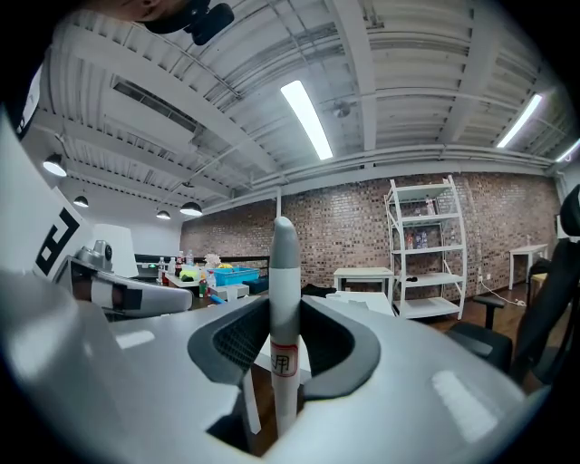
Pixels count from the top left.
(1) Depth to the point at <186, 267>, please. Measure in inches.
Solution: 34.4 in.
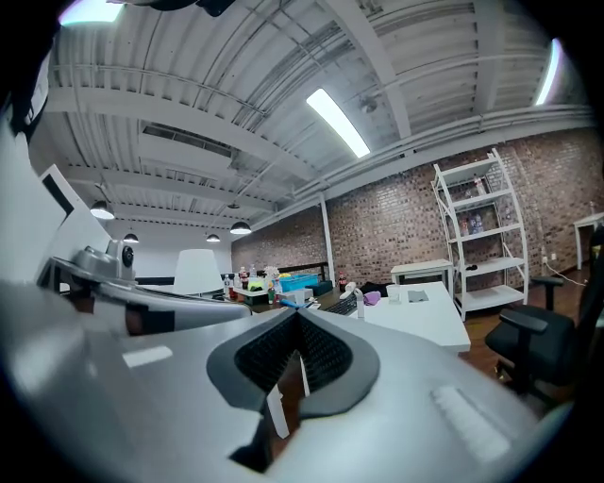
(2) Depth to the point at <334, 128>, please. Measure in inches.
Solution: 51.1 in.
